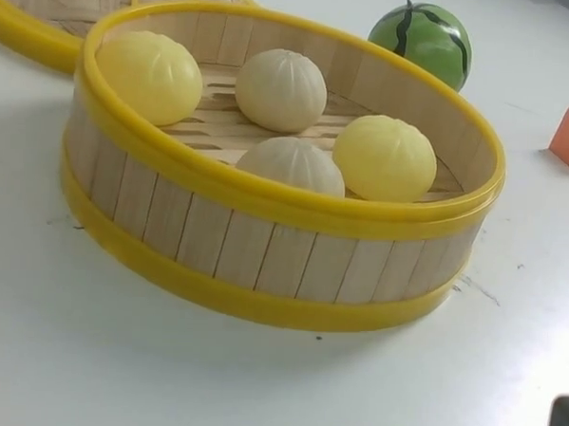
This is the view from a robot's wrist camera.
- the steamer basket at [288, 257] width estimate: 20 cm
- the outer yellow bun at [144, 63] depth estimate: 42 cm
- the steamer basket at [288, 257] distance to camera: 36 cm
